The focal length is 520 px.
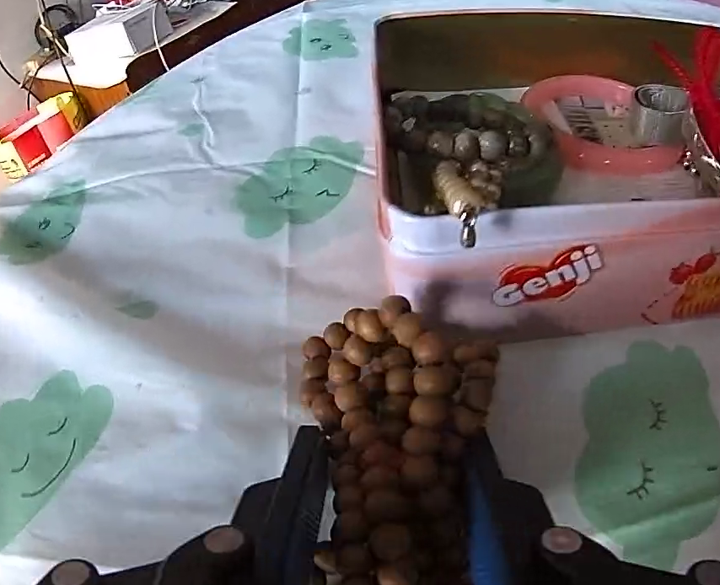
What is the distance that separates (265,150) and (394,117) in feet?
0.263

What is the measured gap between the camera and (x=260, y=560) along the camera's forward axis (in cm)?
7.2

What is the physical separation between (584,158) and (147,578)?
7.73 inches

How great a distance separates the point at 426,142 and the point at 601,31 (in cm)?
13.9

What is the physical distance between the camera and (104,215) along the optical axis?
0.202 m

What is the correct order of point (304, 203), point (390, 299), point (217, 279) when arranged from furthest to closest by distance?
point (304, 203), point (217, 279), point (390, 299)

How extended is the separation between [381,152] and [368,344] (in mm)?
53

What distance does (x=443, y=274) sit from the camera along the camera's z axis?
0.125 meters

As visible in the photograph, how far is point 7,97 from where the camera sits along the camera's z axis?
3.560 ft

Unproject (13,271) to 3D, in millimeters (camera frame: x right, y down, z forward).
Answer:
(-140, -10, 175)

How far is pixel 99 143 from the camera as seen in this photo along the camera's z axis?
0.815 feet

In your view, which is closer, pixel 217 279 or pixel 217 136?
pixel 217 279

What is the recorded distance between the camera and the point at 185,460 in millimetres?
123

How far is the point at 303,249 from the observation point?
180 mm

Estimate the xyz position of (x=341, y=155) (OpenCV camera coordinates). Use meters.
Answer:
(-0.008, -0.059, 0.218)

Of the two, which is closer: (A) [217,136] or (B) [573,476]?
(B) [573,476]

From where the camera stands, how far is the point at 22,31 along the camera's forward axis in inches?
40.73

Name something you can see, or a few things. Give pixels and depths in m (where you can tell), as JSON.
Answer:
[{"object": "pink tin box", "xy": [636, 268], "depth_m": 0.123}, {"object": "pink bangle", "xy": [611, 152]}]
